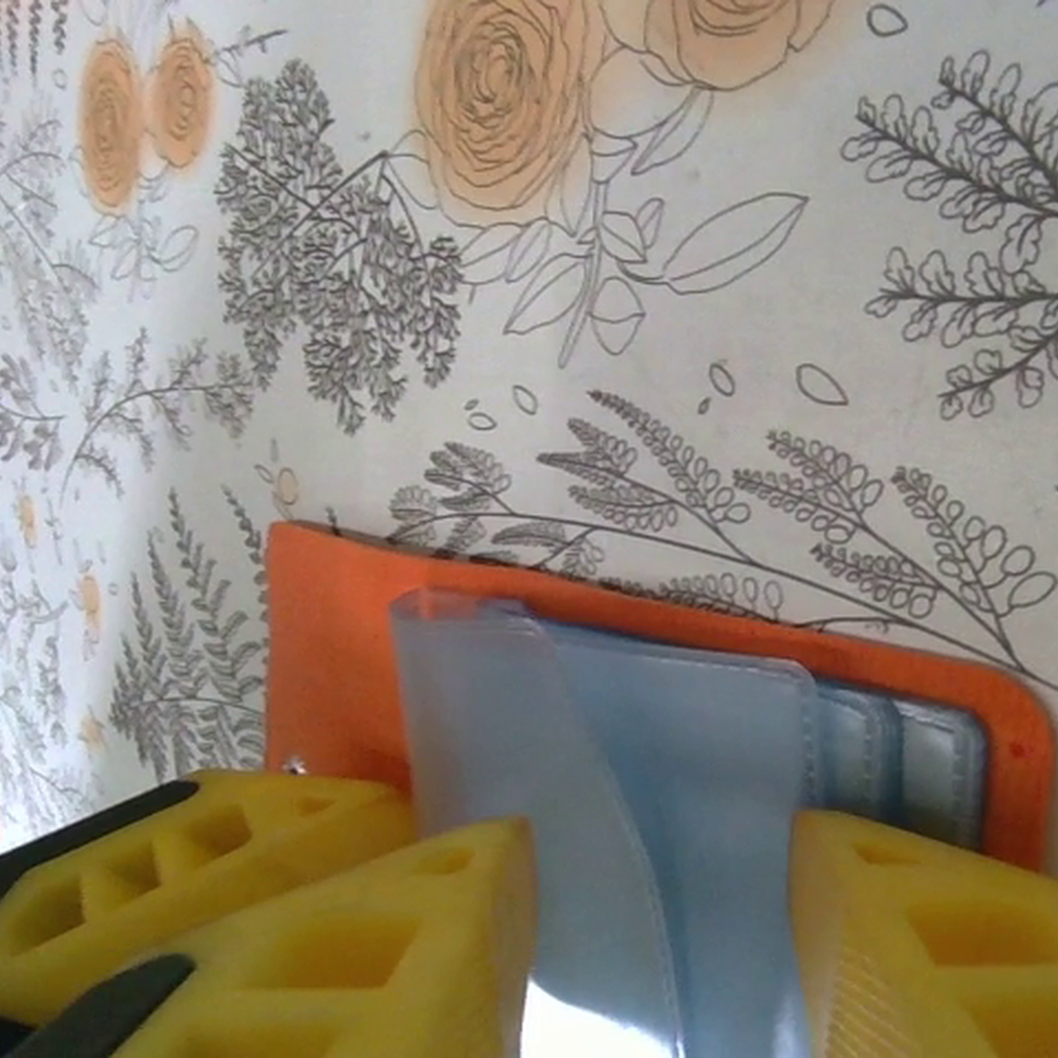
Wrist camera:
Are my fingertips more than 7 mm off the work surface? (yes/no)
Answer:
Yes
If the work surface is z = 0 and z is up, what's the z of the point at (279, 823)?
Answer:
About 23 mm
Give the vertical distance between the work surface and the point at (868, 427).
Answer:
About 0 mm
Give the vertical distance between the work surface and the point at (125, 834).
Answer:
About 40 mm
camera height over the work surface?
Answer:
About 86 mm
